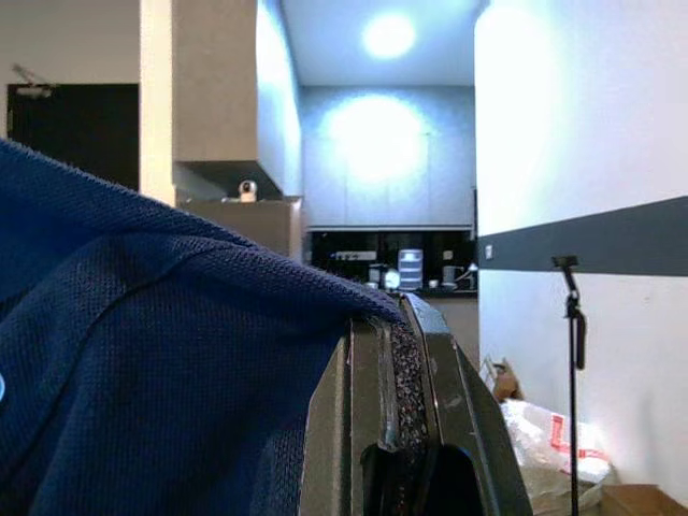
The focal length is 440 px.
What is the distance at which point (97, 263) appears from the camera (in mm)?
103

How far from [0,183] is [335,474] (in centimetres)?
10.2

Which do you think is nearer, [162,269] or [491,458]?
[491,458]

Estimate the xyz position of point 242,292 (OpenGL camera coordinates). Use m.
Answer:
(-0.023, -0.009, -0.098)

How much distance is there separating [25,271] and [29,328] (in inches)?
0.81

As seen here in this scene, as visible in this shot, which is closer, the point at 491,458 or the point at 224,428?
the point at 491,458

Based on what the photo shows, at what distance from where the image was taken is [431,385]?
75 mm

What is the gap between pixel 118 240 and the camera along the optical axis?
0.337ft

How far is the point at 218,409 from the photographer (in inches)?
3.87

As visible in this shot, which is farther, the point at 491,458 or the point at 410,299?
the point at 410,299

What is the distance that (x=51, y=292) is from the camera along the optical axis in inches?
4.12

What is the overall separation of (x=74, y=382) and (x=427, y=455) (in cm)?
7.8

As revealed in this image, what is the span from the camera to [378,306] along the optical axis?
0.092 m

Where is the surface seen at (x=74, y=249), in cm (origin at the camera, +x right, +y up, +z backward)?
(-6.7, 0.1, -10.8)

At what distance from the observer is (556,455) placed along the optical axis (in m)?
1.141

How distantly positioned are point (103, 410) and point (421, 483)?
6.7 cm

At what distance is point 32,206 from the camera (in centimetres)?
10.4

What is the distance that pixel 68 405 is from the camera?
0.095 metres

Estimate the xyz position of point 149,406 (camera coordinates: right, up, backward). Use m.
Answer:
(-0.042, -0.034, -0.094)

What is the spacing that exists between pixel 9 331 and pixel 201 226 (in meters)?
0.052

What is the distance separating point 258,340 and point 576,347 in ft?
3.166
